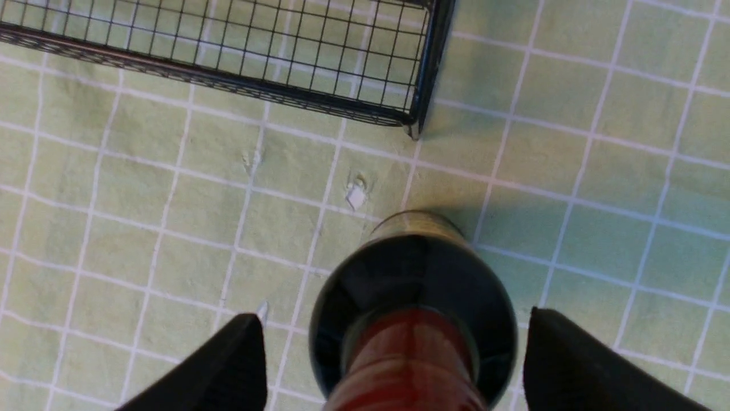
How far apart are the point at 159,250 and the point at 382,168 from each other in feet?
0.507

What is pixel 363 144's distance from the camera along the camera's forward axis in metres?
0.324

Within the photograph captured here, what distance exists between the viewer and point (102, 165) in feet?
1.109

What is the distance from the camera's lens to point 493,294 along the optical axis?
0.158m

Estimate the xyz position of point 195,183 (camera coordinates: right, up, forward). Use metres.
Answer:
(-0.116, 0.020, 0.334)

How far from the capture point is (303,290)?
1.090ft

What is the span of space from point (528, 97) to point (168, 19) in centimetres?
23.0

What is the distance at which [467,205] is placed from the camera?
321 millimetres

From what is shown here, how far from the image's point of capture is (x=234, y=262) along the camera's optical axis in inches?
13.18

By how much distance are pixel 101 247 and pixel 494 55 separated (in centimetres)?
28.0

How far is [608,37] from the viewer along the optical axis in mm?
308

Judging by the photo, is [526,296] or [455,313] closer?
[455,313]

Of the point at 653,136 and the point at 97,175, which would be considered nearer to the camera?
the point at 653,136

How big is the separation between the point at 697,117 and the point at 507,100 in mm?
111

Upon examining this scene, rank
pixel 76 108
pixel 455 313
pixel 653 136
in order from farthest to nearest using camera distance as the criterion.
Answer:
pixel 76 108
pixel 653 136
pixel 455 313

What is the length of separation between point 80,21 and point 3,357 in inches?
9.11

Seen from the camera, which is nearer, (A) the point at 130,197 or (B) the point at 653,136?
(B) the point at 653,136

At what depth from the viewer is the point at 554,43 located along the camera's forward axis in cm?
31.1

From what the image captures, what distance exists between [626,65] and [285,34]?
0.203 metres

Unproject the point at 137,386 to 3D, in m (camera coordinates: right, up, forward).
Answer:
(-0.158, -0.114, 0.345)

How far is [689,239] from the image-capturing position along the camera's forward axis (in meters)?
0.311

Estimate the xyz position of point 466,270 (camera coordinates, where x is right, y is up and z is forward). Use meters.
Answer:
(0.028, -0.017, 0.157)

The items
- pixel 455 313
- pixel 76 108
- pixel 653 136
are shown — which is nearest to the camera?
pixel 455 313
